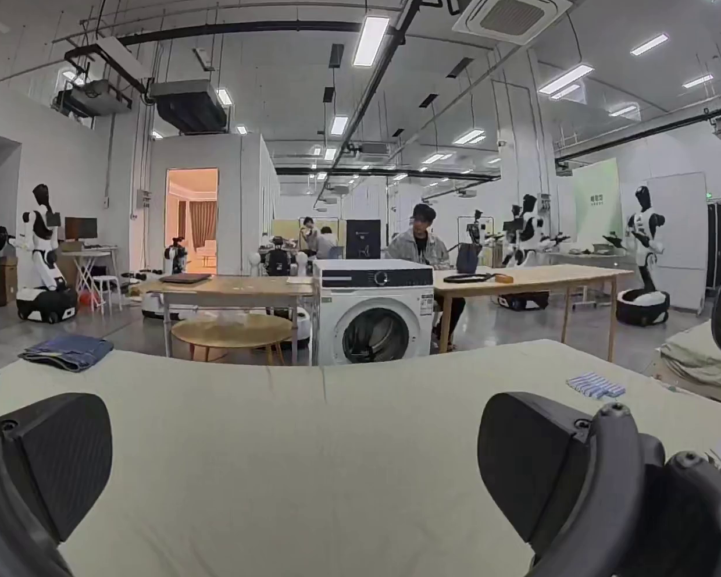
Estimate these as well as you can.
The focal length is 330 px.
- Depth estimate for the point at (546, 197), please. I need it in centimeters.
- 620.4 cm
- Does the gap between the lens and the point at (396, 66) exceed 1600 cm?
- no
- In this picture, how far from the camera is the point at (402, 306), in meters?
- 1.688 m
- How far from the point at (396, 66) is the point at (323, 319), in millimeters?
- 7856 mm
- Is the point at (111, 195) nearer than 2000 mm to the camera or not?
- no
